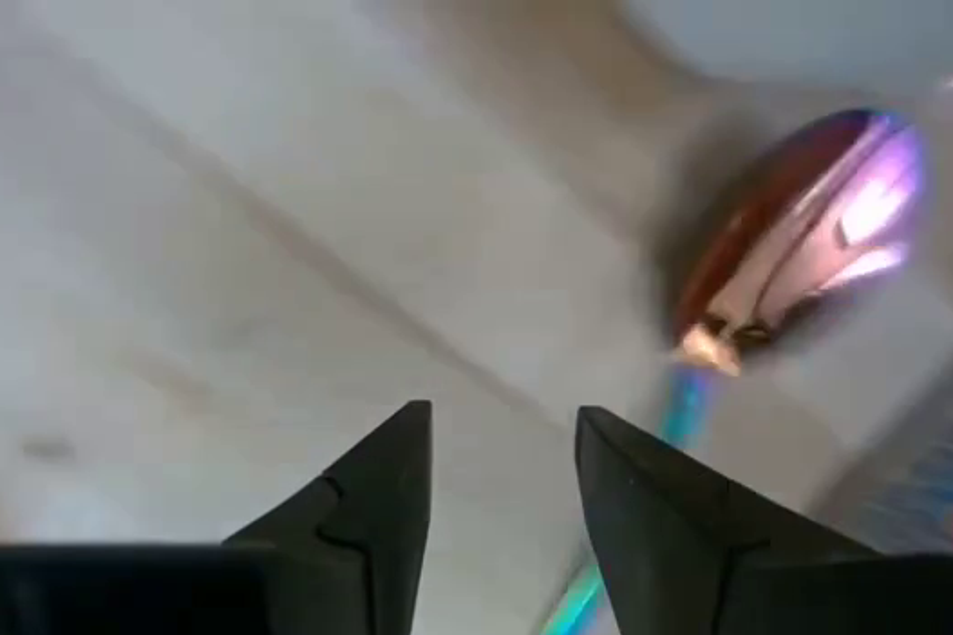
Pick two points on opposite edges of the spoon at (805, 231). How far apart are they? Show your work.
Physical size ≈ 7.1 cm
Endpoints: (677, 341), (918, 136)
Apparent size = √((918 − 677)² + (341 − 136)²) = 316 px
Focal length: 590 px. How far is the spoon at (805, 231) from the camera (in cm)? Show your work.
Distance = focal length × physical size ÷ apparent size = 590 × 7.1 ÷ 316 = 13.3 cm
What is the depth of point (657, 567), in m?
0.074
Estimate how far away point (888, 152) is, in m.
0.132
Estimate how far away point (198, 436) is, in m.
0.141
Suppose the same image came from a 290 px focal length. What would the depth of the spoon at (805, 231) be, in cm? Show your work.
Distance = focal length × physical size ÷ apparent size = 290 × 7.1 ÷ 316 = 6.5 cm
